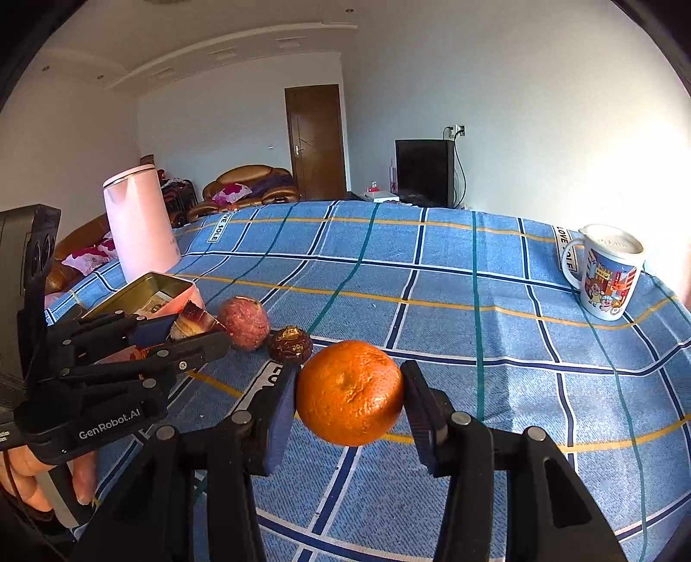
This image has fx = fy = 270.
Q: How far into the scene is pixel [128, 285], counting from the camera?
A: 28 centimeters
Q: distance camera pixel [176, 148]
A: 310 centimeters
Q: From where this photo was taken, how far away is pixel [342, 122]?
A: 373 centimeters
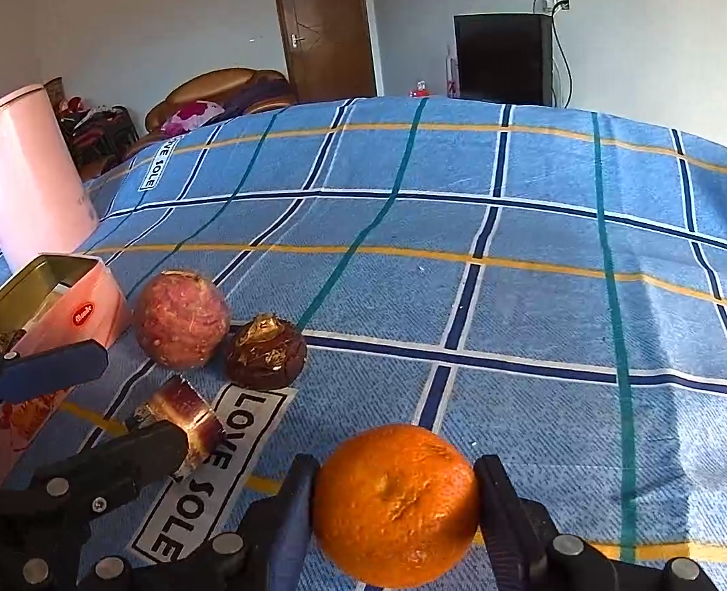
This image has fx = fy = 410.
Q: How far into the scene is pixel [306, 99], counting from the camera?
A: 399 centimeters
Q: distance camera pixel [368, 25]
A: 368 centimeters
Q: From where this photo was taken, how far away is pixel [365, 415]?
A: 16 centimeters
